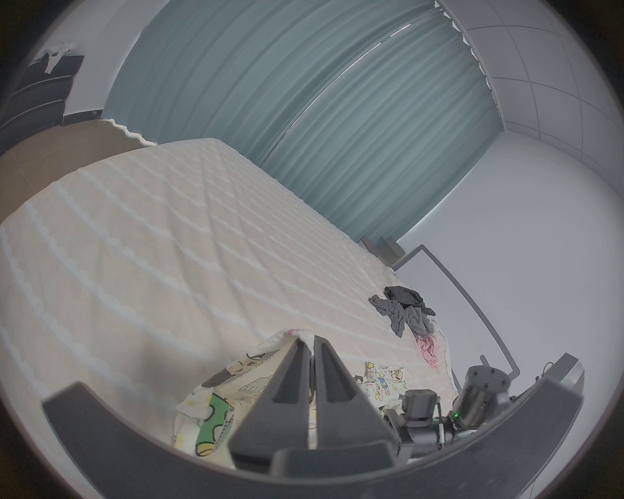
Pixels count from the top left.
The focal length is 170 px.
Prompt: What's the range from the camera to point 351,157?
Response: Relative to the camera, point 351,157 sits at a depth of 1291 millimetres.

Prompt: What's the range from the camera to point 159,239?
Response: Relative to the camera, point 159,239 sits at a depth of 232 millimetres.

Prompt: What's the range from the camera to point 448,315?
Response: Relative to the camera, point 448,315 sits at a depth of 1092 millimetres.

